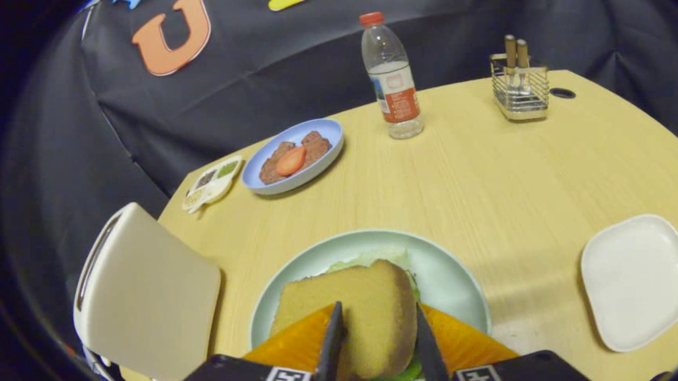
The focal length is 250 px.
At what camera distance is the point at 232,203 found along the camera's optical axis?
1.517ft

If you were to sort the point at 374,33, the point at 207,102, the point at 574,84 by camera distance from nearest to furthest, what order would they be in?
the point at 374,33, the point at 574,84, the point at 207,102

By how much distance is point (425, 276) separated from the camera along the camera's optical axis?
199 millimetres

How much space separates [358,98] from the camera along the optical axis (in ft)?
2.237

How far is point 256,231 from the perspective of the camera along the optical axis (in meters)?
0.364

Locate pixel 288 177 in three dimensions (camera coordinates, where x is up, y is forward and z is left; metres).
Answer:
(0.026, 0.424, 0.086)

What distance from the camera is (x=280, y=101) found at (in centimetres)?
69.2

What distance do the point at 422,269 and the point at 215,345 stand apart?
269mm

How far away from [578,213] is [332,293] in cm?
26.4

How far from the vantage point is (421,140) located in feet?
1.286

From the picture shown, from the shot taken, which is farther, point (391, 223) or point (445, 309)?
point (391, 223)

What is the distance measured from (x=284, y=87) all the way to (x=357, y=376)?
2.431 feet

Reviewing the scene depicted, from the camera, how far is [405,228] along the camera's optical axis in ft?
0.874

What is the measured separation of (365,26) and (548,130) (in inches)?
13.33

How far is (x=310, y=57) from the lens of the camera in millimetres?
603

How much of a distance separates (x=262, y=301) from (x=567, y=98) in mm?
654

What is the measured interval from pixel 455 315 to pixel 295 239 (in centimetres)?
21.9

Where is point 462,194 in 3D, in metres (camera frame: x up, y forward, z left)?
(-0.005, 0.272, -0.142)

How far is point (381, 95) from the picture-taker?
0.358 metres

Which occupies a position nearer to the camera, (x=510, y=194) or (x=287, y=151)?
(x=510, y=194)

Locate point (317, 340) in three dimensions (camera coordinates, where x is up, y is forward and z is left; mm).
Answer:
(-79, 98, 13)

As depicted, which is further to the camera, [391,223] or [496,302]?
[391,223]

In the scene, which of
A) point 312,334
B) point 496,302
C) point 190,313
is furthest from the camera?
point 190,313
